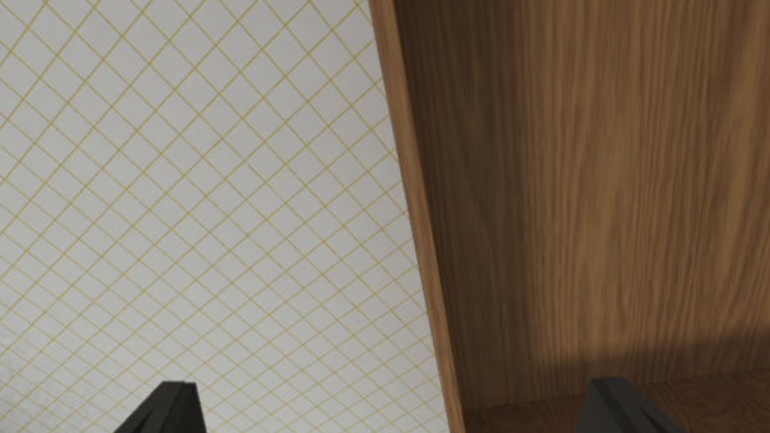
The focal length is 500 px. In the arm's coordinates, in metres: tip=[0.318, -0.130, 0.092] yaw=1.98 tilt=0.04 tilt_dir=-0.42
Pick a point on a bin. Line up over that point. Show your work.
Bin: pixel (608, 192)
Going straight down, the gripper lands at: (382, 161)
Offset right in the picture ≈ 0.112 m
Offset up in the picture ≈ -0.015 m
Picture right, in the arm's axes = (cos(yaw), sin(yaw)) = (cos(1.98), sin(1.98)) = (-0.398, 0.917)
Picture up, in the arm's axes = (-sin(yaw), cos(yaw)) = (-0.917, -0.398)
Move = offset right × picture right + offset up × picture up = 0.112 × (-0.398, 0.917) + (-0.015) × (-0.917, -0.398) = (-0.031, 0.109) m
Goal = tip + move = (0.318, -0.130) + (-0.031, 0.109) = (0.287, -0.021) m
Distance to move = √((-0.031)² + 0.109²) = 0.113 m
Lined up already (within 0.02 m)? 0.113 ≥ 0.02, so no
